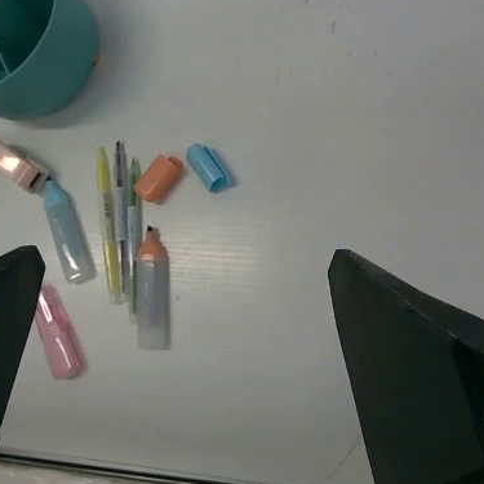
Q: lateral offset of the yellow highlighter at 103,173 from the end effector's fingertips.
left 8.6 cm

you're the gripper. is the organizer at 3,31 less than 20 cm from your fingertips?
no

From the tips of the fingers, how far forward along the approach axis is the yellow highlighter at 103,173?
approx. 23.4 cm

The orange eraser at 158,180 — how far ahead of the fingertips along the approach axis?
approx. 20.7 cm

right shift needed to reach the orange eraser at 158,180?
no

